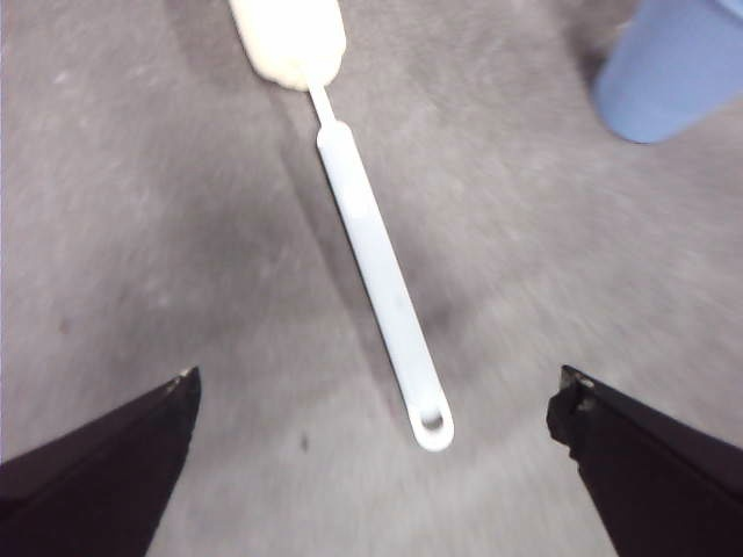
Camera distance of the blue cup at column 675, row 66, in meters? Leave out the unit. 0.276
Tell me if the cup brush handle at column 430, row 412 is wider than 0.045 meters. No
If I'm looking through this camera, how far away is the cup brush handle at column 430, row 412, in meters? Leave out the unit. 0.255
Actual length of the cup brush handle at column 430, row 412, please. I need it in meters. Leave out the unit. 0.176
